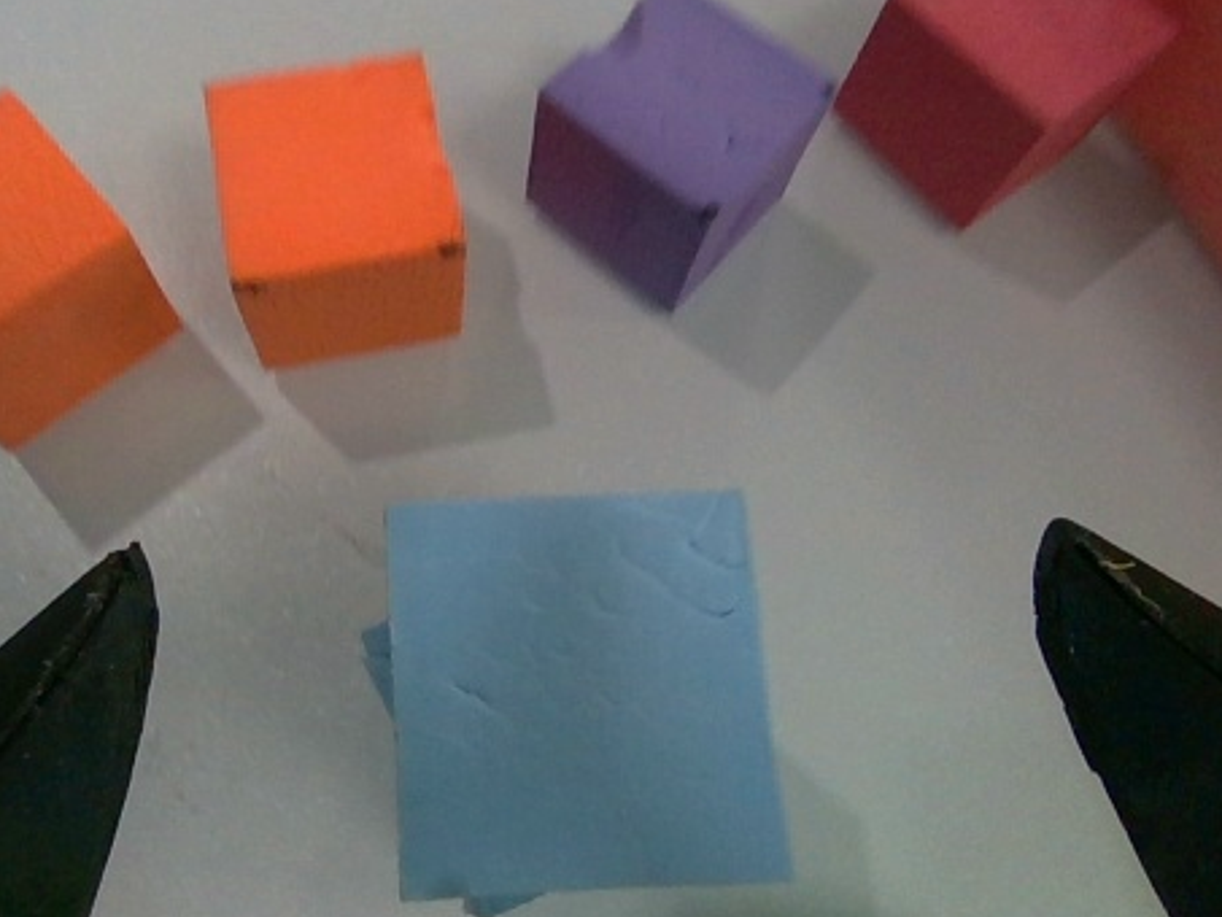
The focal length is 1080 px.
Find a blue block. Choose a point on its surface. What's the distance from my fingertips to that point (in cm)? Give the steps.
Where the fingertips would meet: pixel (563, 533), depth ~ 10.2 cm
Blue block: pixel (581, 710), depth ~ 16.5 cm
Forward = object depth - fingertip depth = 16.5 - 10.2 = 6.3 cm
Right of the fingertips ~ 0.8 cm
Down from the fingertips ~ 4.1 cm
Straight-line distance = sqrt(forward**2 + right**2 + down**2) = sqrt(6.3**2 + 0.8**2 + 4.1**2) = 7.6 cm
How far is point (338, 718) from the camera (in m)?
0.28
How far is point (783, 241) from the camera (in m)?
0.34
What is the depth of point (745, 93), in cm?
28.5
